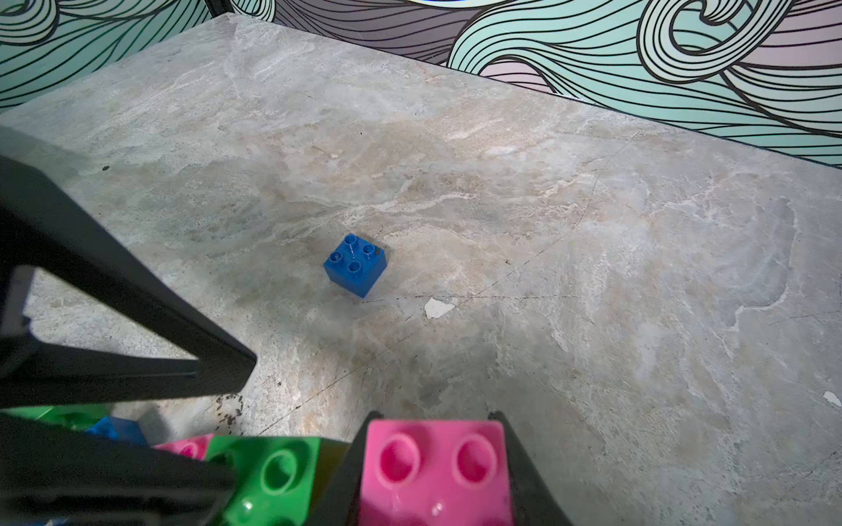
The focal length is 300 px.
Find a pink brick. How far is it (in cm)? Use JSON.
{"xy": [437, 466], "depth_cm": 6.5}
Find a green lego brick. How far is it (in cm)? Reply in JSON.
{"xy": [276, 464], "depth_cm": 7.9}
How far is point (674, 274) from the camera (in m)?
0.235
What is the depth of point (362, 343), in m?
0.199
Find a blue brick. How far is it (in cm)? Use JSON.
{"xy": [355, 265], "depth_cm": 21.2}
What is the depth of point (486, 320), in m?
0.210
